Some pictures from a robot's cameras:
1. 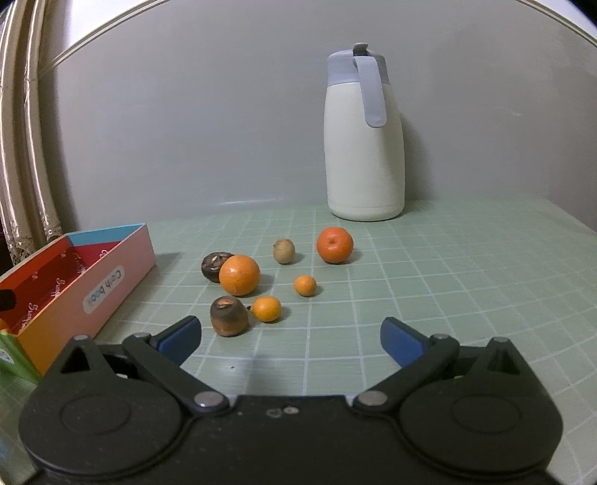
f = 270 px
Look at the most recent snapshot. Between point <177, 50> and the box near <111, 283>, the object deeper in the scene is point <177, 50>.
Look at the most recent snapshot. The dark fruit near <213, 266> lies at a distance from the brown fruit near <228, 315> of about 9.0 cm.
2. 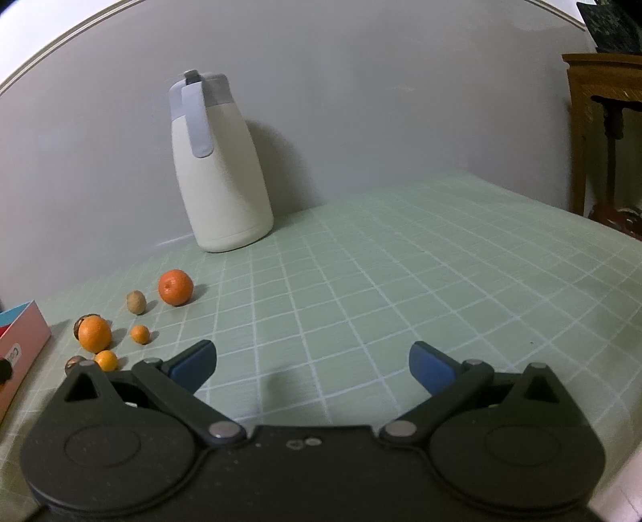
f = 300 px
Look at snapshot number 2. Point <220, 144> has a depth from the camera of 34.7 cm.
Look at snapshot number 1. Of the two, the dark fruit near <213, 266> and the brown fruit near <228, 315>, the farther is the dark fruit.
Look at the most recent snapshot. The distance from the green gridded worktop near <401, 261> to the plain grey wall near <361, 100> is 35.1 cm.
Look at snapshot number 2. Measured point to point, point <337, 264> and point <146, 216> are 38.9 cm apart.
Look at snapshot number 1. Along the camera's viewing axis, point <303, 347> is 18.3 cm out.
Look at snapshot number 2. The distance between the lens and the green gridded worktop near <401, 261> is 28.3 cm.
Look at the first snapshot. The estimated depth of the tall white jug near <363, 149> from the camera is 34.6 cm.
